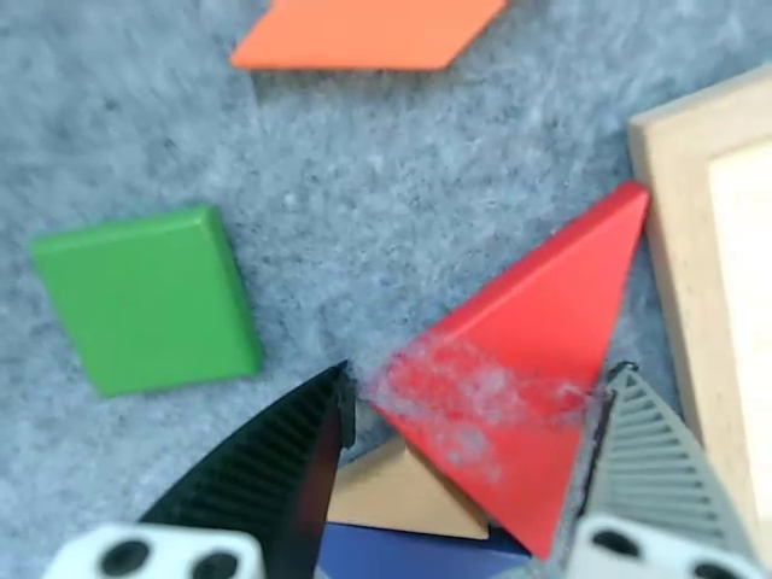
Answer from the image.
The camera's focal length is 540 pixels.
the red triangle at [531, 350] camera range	108 mm
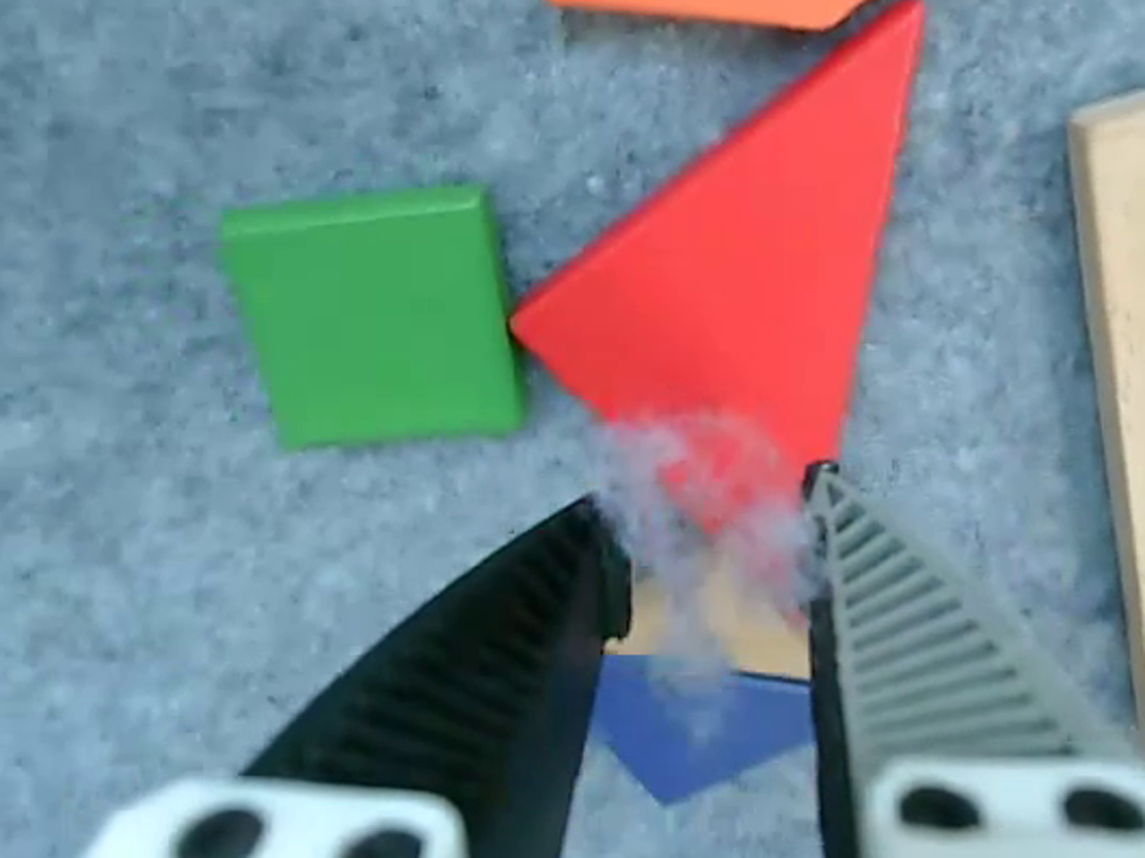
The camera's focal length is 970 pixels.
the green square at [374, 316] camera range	131 mm
